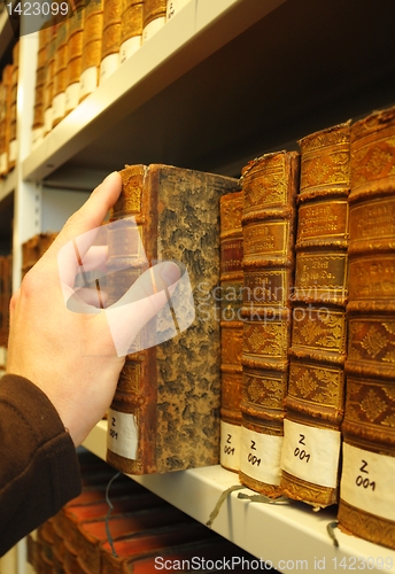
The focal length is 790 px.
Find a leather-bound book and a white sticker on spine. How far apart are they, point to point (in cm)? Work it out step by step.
Leather-bound book: pixel (319, 322), depth ≈ 43.4 cm
White sticker on spine: pixel (311, 454), depth ≈ 43.0 cm
Gap across the image ≈ 7.2 cm
Depth gap = 43.4 - 43.0 = 0.4 cm
Straight-line distance = √(gap across the image² + depth gap²) = √(7.2² + 0.4²) = 7.2 cm
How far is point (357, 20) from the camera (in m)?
0.51
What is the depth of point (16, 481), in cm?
43.5
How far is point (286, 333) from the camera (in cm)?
45.5
